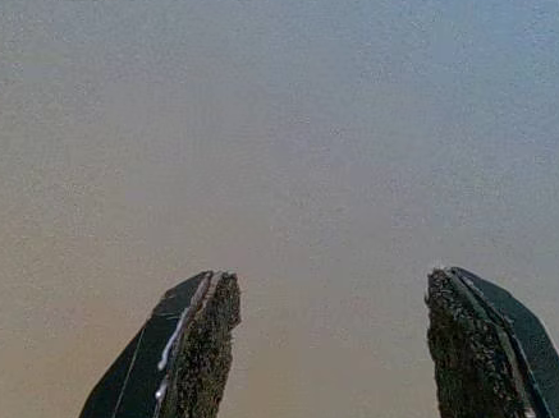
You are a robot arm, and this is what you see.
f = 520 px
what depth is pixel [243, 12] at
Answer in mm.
197 mm
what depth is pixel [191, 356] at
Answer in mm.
83 mm
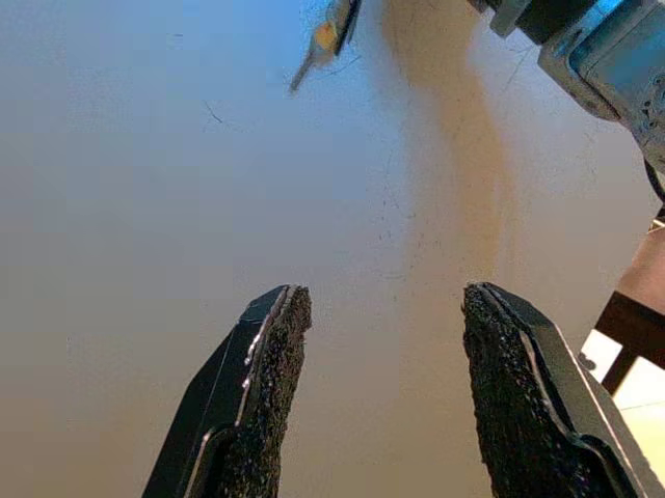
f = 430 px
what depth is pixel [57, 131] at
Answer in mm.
261 mm
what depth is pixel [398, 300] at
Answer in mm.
407 mm
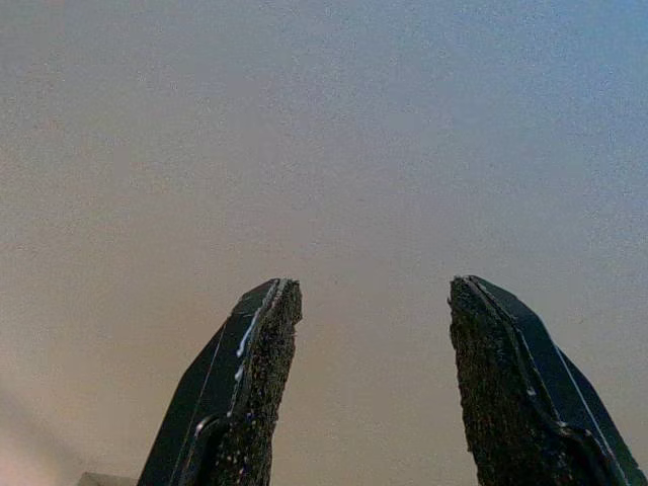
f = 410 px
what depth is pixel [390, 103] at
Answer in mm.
201 mm
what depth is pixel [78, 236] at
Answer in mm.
308 mm
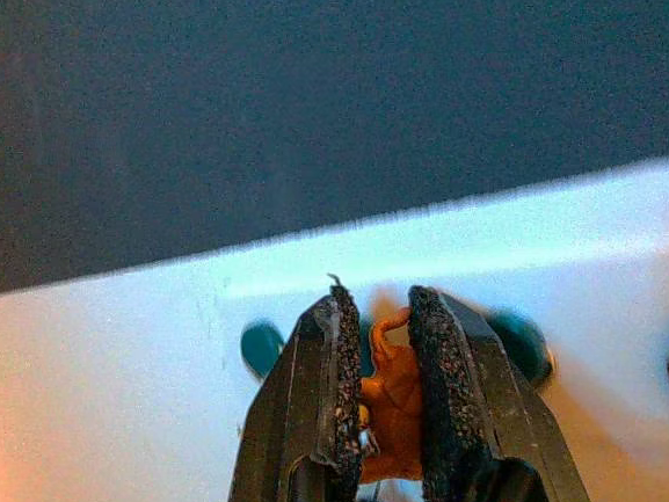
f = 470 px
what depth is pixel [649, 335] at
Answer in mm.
94 mm
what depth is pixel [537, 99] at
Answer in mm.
105 mm
